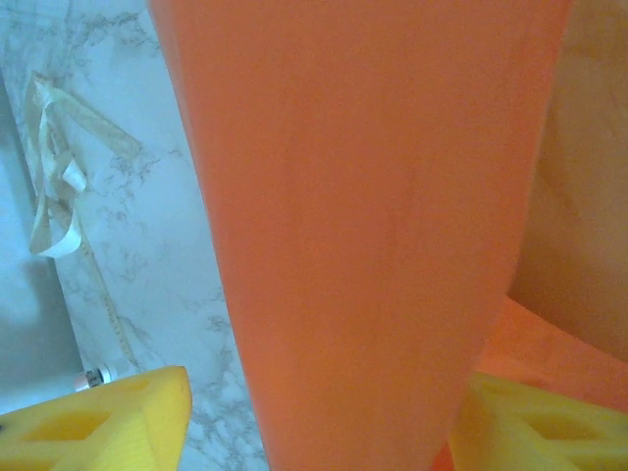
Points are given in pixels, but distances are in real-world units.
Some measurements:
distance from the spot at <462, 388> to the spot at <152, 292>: 355 mm.
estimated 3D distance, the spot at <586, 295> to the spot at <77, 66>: 463 mm.
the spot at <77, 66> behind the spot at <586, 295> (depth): 295 mm.
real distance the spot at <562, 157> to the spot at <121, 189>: 383 mm.
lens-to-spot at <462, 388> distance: 82 mm.
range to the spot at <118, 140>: 360 mm.
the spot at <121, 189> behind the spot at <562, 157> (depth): 288 mm.
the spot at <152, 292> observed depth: 381 mm.
